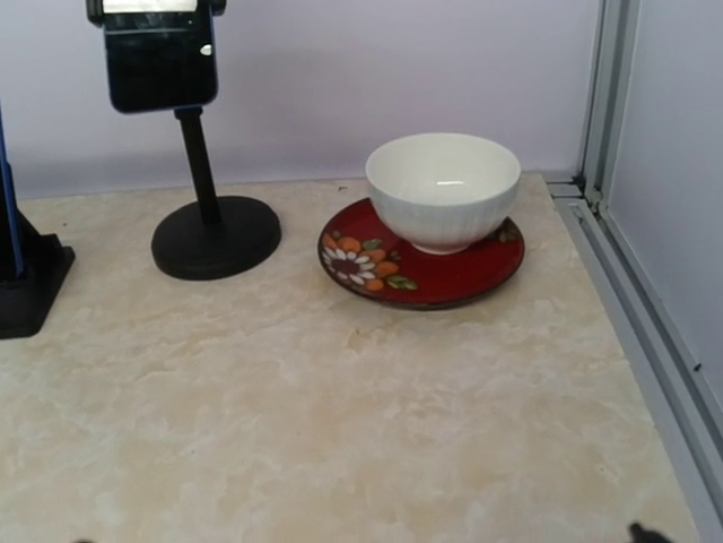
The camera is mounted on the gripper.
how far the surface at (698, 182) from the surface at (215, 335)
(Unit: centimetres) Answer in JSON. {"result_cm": 37.7}
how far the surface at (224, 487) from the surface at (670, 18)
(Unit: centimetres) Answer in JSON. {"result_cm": 47.6}
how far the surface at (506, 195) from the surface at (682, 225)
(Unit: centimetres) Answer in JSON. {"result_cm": 16.1}
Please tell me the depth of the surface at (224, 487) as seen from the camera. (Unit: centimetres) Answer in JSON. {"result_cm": 30.0}
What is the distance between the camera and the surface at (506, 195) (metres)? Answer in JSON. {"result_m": 0.394}
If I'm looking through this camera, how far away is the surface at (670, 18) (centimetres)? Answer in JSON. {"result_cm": 41.4}
